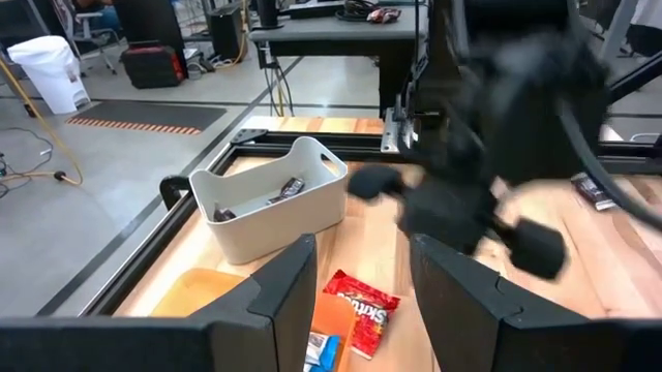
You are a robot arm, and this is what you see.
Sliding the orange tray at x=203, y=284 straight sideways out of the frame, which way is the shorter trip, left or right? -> Left
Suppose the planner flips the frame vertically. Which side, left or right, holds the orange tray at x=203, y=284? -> Left
